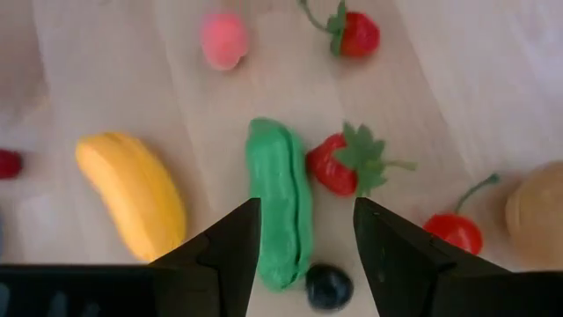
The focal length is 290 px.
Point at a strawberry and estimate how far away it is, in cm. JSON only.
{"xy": [339, 165], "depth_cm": 13.2}
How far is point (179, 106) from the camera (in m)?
0.18
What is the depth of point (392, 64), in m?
0.16
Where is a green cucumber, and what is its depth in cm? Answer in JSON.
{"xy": [281, 198], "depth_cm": 13.7}
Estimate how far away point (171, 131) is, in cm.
17.9
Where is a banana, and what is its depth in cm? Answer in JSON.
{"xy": [132, 191], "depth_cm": 14.8}
